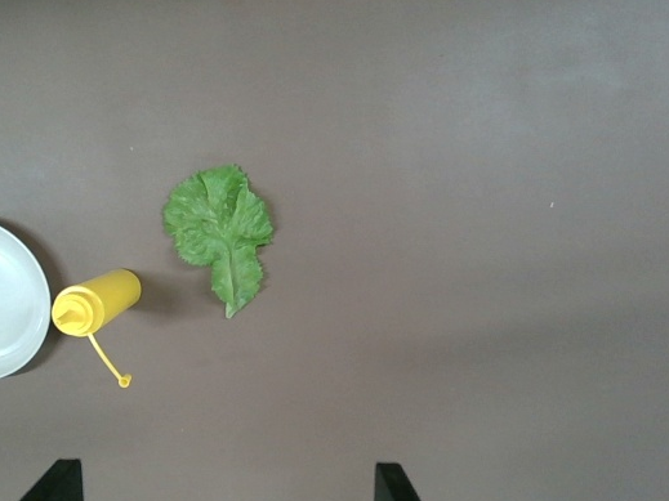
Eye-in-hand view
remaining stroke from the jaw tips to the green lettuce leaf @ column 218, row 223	42.1cm
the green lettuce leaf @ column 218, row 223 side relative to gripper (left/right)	left
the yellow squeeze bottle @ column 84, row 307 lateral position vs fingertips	left by 15.3cm
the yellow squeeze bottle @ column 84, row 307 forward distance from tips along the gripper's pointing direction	30.0cm
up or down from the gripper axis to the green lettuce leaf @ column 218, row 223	up
